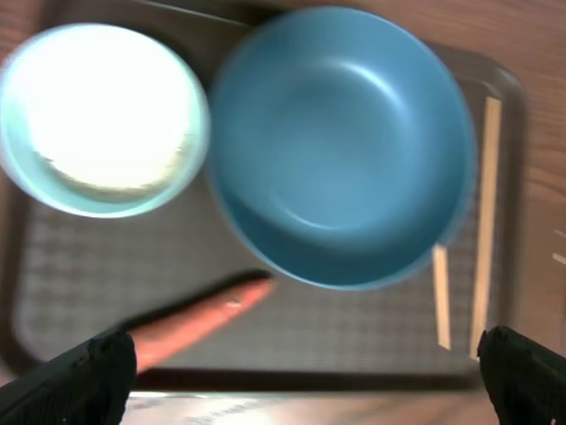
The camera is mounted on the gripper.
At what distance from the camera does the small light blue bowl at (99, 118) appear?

Approximately 27.3cm

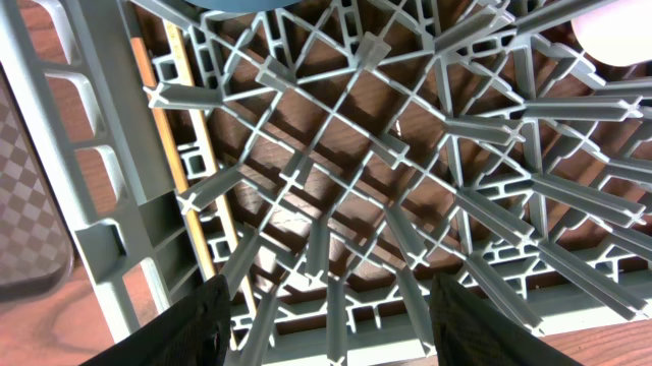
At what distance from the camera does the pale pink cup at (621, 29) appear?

Approximately 18.5cm

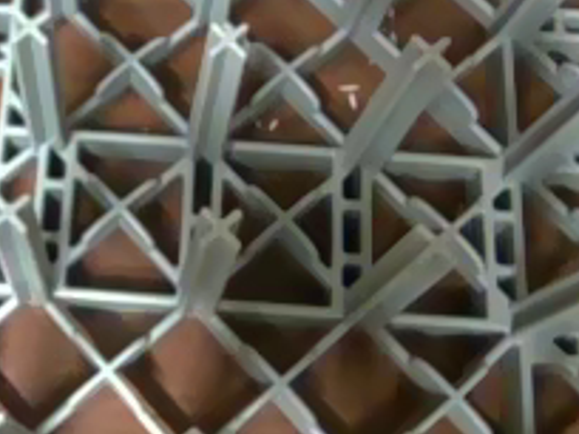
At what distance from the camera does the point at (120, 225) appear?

Approximately 30.4cm

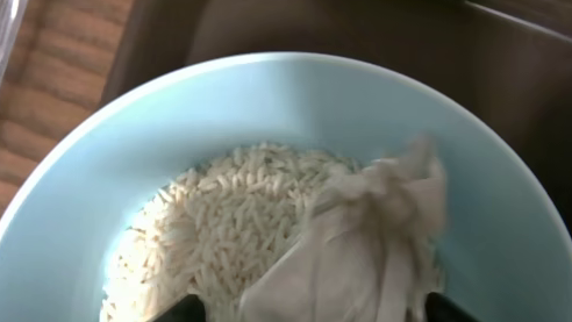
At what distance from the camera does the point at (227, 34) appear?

Approximately 12.2cm

